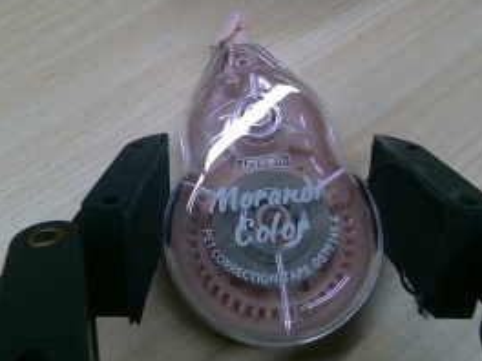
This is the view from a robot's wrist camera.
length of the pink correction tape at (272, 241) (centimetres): 6.2
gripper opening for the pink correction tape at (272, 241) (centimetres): 4.1
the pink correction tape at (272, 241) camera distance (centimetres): 7.9
